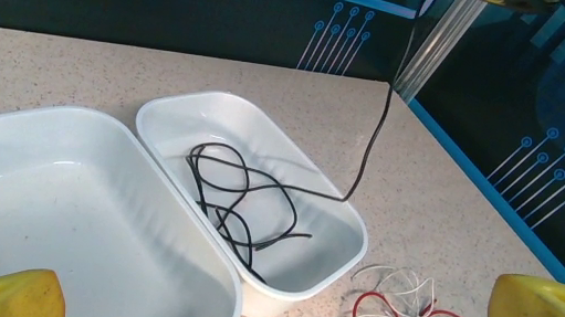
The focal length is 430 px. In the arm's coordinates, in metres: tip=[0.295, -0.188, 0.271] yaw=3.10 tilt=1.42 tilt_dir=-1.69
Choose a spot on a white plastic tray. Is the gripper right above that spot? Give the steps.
White plastic tray: at (53, 188)
Spot straight below the gripper: below the image
Gap right in the image: about -0.102 m
Gap up in the image: about 0.225 m
Image right, in the arm's axes = (cos(yaw), sin(yaw)) = (cos(3.10), sin(3.10)) = (-0.999, 0.042)
Image up, in the arm's axes = (-sin(yaw), cos(yaw)) = (-0.042, -0.999)
Move = gap right * image right + gap up * image up = -0.102 * (-0.999, 0.042) + 0.225 * (-0.042, -0.999) = (0.092, -0.229) m
Target = tip + move = (0.295, -0.188) + (0.092, -0.229) = (0.387, -0.417) m
Length of the move = sqrt(0.092^2 + (-0.229)^2) = 0.247 m
Lined up (within 0.02 m)? 0.247 >= 0.02, so no
